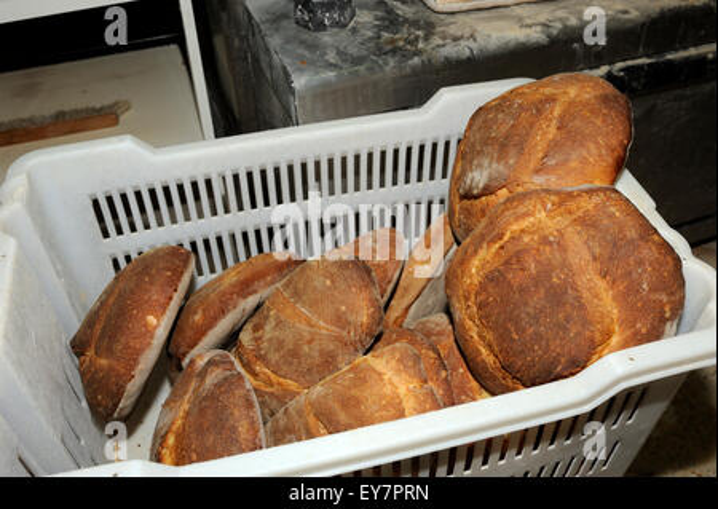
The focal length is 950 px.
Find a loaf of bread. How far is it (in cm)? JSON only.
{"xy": [560, 286], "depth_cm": 102.5}
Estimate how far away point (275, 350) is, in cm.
118.3
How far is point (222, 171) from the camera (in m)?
1.267
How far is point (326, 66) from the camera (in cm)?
133.7
